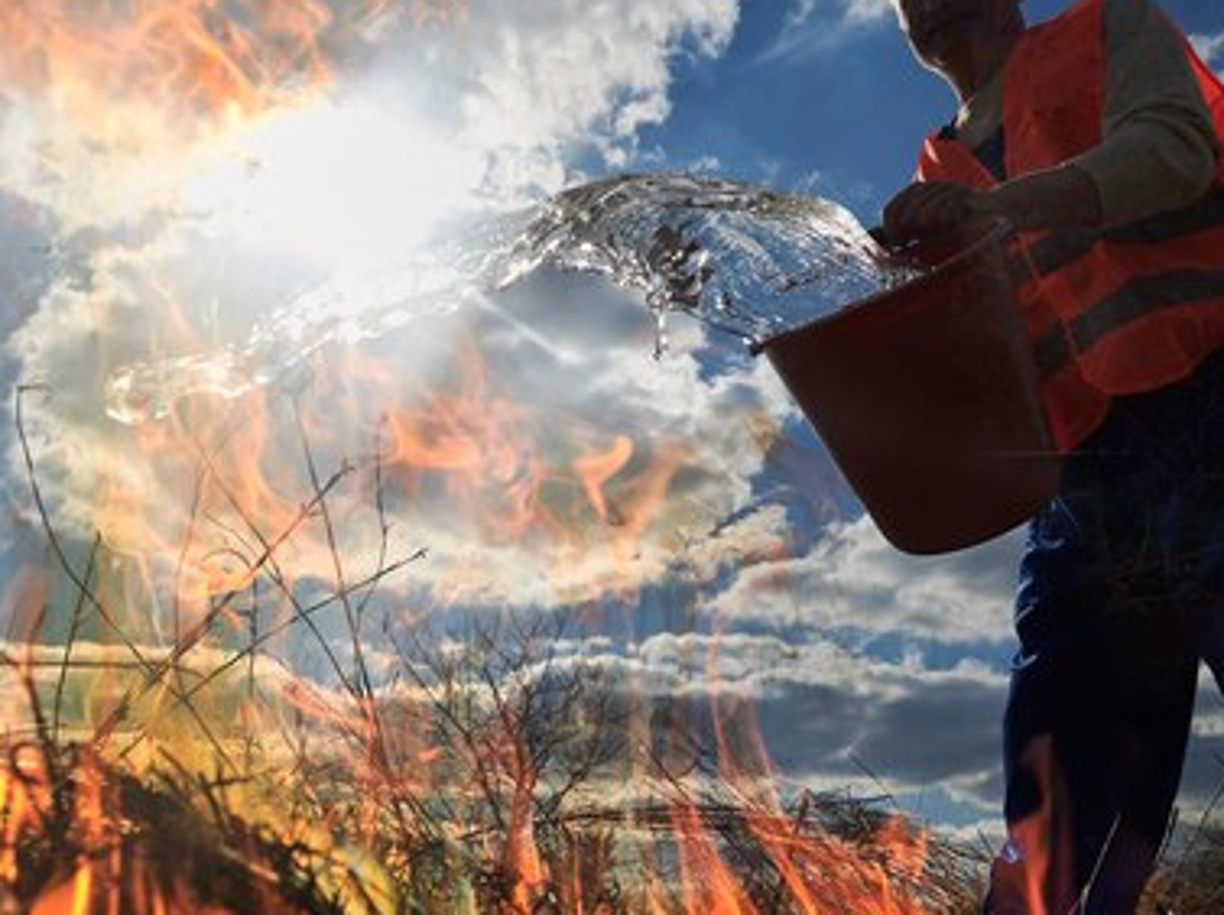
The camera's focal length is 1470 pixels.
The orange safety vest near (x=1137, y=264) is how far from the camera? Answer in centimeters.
207.6 centimeters
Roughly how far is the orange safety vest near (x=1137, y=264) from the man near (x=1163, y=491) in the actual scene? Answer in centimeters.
32.2 centimeters
